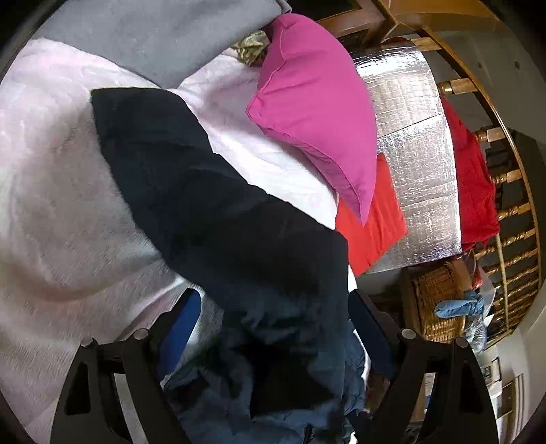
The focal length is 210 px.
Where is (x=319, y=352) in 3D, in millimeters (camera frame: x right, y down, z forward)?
(27, 70, 108)

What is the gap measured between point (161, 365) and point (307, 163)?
34.9cm

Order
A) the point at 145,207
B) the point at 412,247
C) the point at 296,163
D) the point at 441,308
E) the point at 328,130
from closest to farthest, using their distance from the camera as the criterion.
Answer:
the point at 145,207 < the point at 328,130 < the point at 296,163 < the point at 441,308 < the point at 412,247

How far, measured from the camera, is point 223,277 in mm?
120

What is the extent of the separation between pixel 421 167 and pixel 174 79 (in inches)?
35.17

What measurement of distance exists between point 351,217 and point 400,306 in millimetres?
839

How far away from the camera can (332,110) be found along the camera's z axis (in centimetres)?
19.8

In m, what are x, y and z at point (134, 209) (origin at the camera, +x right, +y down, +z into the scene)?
(-0.095, -0.017, 0.120)

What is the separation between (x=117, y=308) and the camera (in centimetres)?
8.9

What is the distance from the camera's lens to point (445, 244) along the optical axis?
79.8 centimetres

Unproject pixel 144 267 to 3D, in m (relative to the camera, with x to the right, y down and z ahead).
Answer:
(-0.083, 0.021, 0.116)

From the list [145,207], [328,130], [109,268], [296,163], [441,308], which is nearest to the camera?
[109,268]

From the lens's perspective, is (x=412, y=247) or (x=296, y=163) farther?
(x=412, y=247)

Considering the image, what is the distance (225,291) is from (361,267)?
763mm

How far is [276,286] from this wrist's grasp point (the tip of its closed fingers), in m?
0.01

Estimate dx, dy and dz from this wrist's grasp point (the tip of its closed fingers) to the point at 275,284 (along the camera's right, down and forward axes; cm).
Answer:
(0.1, -0.5, -0.9)

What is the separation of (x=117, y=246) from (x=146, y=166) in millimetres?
56

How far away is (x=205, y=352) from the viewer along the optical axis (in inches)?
5.31

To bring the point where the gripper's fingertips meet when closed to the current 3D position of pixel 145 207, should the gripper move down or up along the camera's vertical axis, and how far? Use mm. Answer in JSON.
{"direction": "up", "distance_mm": 53}

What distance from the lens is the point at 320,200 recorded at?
38.8 cm

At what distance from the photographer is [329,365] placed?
0.10 metres

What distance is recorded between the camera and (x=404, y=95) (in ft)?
1.77

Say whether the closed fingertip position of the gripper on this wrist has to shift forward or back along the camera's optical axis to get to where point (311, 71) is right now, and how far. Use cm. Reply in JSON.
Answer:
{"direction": "forward", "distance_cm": 4.1}

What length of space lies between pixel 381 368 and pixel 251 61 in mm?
364

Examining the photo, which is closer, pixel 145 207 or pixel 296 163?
pixel 145 207

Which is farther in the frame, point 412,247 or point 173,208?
point 412,247

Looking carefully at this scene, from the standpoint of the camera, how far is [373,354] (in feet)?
0.24
